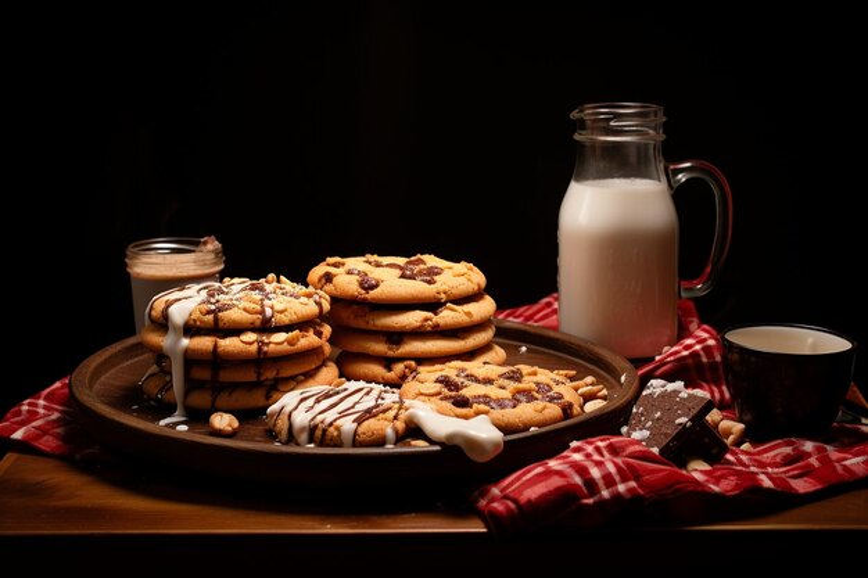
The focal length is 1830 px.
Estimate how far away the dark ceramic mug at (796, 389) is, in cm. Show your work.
Edges: (724, 373), (853, 373)
Real span ~ 7.0 cm
Span in the image = 853 - 724 = 129 px
Depth = focal length * real span / span in the image = 1830 * 7.0 / 129 = 99.3 cm
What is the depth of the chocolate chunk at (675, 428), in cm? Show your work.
Edges: (637, 400), (727, 451)
Real span ~ 5.4 cm
Span in the image = sqrt((727 - 637)**2 + (451 - 400)**2) = 103 px
Depth = focal length * real span / span in the image = 1830 * 5.4 / 103 = 95.9 cm
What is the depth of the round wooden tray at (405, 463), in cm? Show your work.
Edges: (79, 421), (638, 392)
Real span ~ 28.1 cm
Span in the image = sqrt((638 - 79)**2 + (421 - 392)**2) = 560 px
Depth = focal length * real span / span in the image = 1830 * 28.1 / 560 = 91.8 cm
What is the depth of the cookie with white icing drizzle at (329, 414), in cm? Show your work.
Edges: (266, 415), (406, 411)
Real span ~ 7.2 cm
Span in the image = sqrt((406 - 266)**2 + (415 - 411)**2) = 140 px
Depth = focal length * real span / span in the image = 1830 * 7.2 / 140 = 94.1 cm
